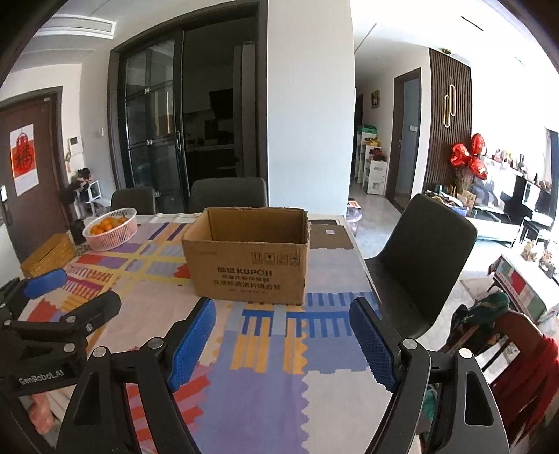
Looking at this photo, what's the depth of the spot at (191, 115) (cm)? It's about 165.0 centimetres away.
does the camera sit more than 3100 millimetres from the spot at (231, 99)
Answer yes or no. no
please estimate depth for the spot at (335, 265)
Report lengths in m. Estimated at 0.553 metres.
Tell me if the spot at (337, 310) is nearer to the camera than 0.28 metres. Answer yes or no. no
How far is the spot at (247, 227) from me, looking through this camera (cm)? It's roughly 50.8 centimetres from the lens.
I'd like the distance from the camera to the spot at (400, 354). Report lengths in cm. About 7.1 centimetres.
